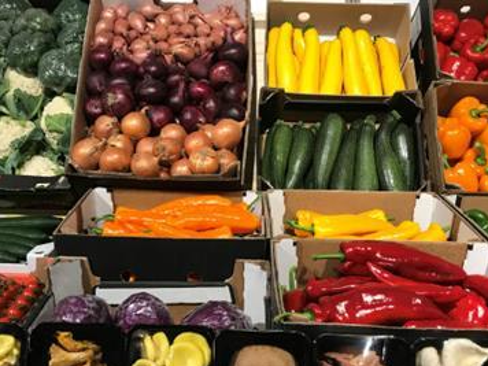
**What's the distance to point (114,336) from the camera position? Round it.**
1.1 meters.

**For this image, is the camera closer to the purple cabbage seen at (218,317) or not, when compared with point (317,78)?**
Yes.

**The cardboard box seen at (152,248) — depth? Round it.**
1.4 meters.

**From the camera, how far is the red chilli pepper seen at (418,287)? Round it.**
1.3 meters.

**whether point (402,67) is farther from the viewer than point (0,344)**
Yes.

